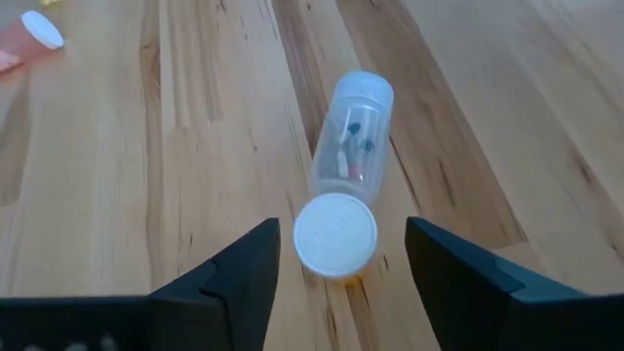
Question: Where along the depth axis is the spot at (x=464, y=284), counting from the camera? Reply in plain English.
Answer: The spot at (x=464, y=284) lies at roughly 2.8 in from the camera.

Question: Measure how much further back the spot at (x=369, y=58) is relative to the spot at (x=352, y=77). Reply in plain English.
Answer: The spot at (x=369, y=58) sits deeper in the scene than the spot at (x=352, y=77), by 1.5 in.

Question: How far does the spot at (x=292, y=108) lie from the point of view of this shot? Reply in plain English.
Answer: The distance between the camera and the spot at (x=292, y=108) comes out to 7.5 in.

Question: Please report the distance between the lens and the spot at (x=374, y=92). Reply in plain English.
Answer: From the viewpoint of this photo, the spot at (x=374, y=92) is 6.3 in away.

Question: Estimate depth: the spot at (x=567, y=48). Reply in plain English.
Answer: From where the picture was taken, the spot at (x=567, y=48) is about 7.2 in away.

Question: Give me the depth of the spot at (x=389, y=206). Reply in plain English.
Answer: The camera sees the spot at (x=389, y=206) at a depth of 6.3 in.

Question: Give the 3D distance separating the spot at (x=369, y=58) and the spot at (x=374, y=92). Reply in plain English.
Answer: A straight line from the spot at (x=369, y=58) to the spot at (x=374, y=92) would be 2.0 in long.

